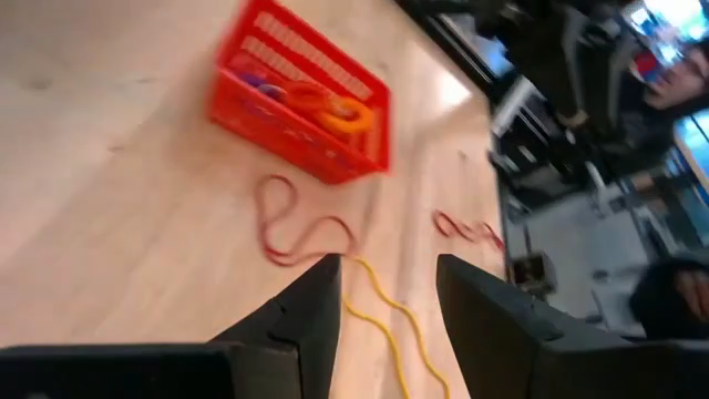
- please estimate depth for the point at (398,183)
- ~39.5 cm
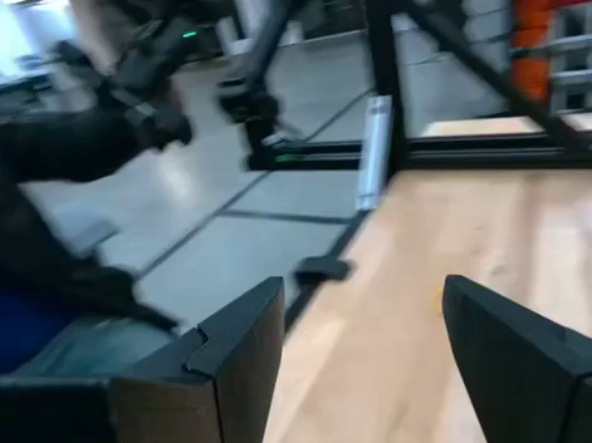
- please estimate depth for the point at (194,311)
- ~180.3 cm
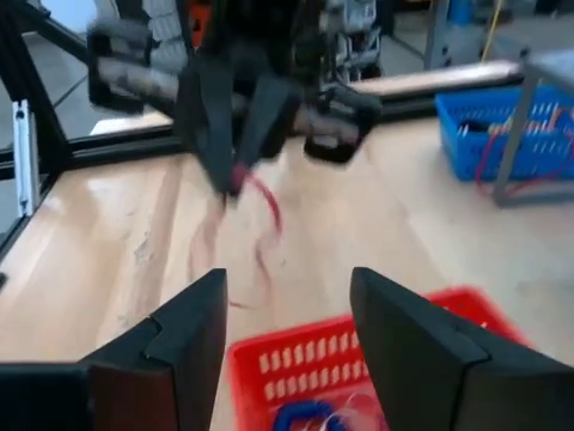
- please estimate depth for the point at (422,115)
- ~56.3 cm
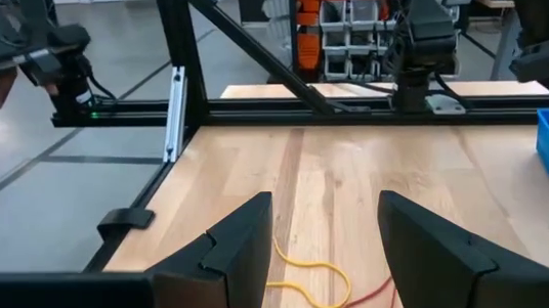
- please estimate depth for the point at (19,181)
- ~200.1 cm
